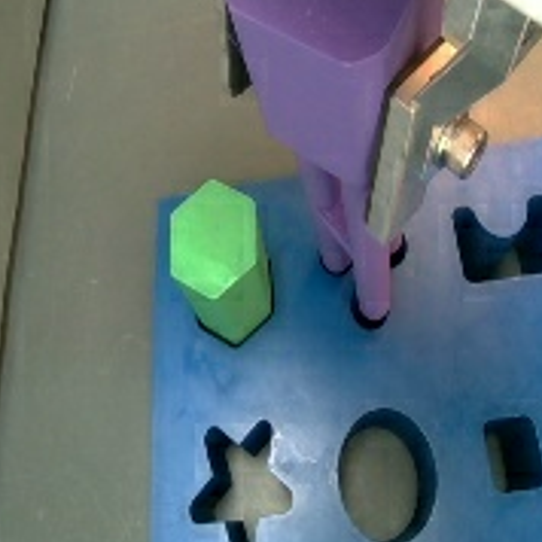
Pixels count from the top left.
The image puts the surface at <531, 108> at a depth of 31.2 cm.
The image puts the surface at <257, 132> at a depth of 33.0 cm.
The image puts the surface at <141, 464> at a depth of 27.9 cm.
